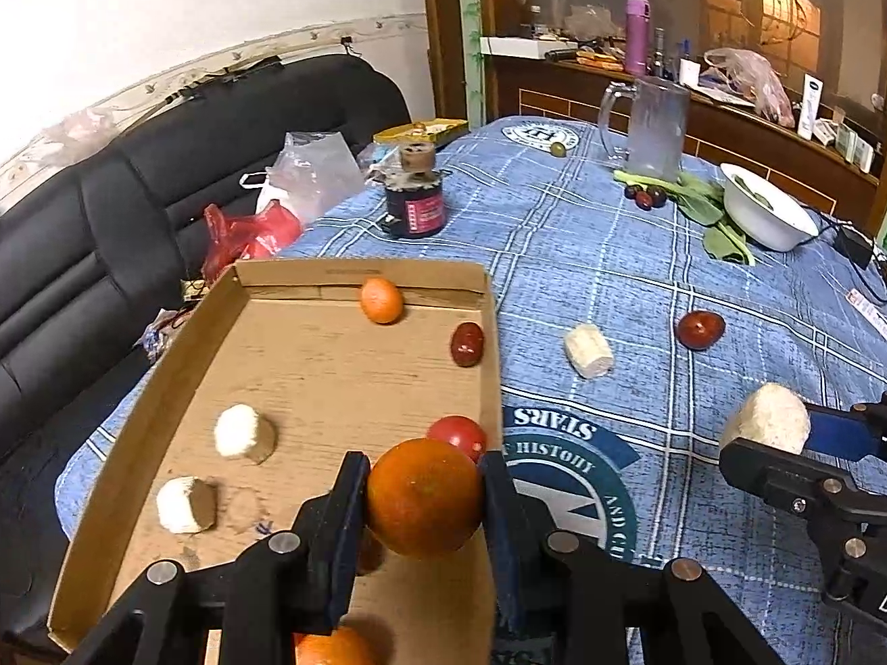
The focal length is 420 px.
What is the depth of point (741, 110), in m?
0.624
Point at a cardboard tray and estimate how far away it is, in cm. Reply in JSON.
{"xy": [279, 338], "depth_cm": 29.5}
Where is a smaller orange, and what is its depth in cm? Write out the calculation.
Pixel: (380, 299)
Edge pixels: (381, 278), (381, 324)
Apparent span = 324 - 278 = 46 px
Actual span ≈ 3.2 cm
Distance = focal length * actual span / apparent span = 420 * 3.2 / 46 = 29.2 cm
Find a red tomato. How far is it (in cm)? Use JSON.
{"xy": [463, 432], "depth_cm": 20.2}
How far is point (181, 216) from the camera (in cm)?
88.1
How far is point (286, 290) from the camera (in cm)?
32.0
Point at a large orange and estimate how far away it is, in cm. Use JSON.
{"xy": [426, 497], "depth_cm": 10.0}
